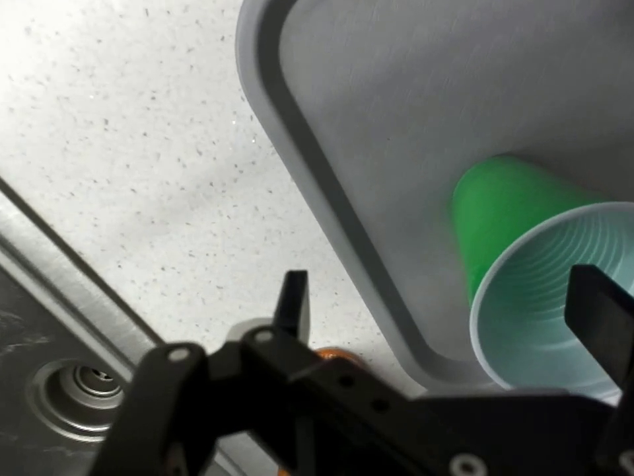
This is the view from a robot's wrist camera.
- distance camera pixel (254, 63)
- 0.245 m
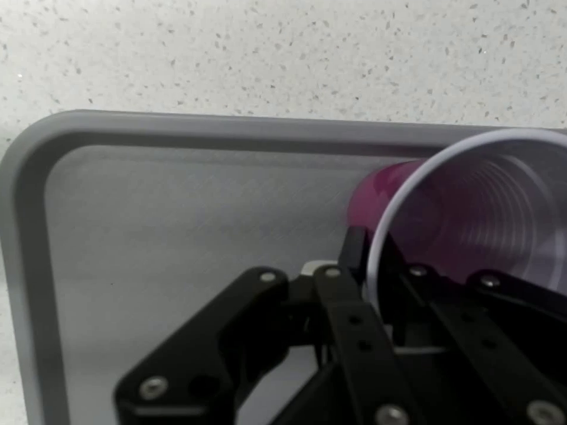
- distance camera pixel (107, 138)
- 0.244 m
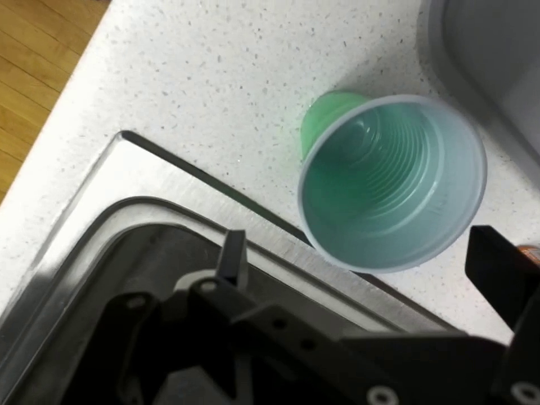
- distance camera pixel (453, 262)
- 0.359 m
